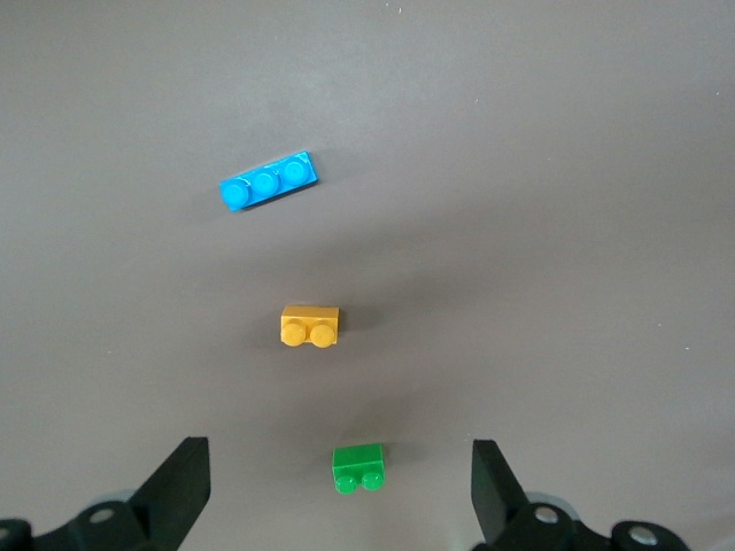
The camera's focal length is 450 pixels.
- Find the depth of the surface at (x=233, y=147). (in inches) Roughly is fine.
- Roughly 19 in.
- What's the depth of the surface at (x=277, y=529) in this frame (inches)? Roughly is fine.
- Depth: 24 in.
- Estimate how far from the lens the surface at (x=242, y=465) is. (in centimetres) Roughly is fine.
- I'd estimate 58 cm.
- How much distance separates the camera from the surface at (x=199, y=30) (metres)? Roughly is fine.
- I'd say 0.44 m.
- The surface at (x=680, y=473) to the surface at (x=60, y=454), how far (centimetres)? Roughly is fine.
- Roughly 83 cm.
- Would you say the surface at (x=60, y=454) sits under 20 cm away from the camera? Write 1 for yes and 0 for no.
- 0
